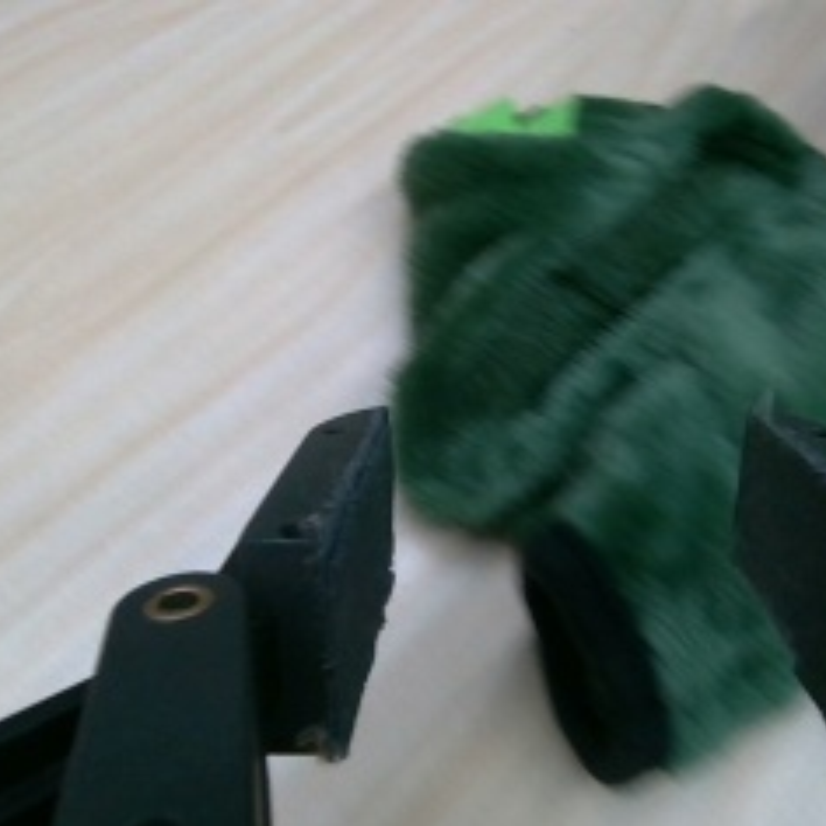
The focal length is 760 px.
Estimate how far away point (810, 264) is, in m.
0.163
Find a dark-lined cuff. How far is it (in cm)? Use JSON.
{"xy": [596, 673], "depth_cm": 13.5}
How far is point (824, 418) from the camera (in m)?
0.147
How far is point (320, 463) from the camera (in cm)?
8.8
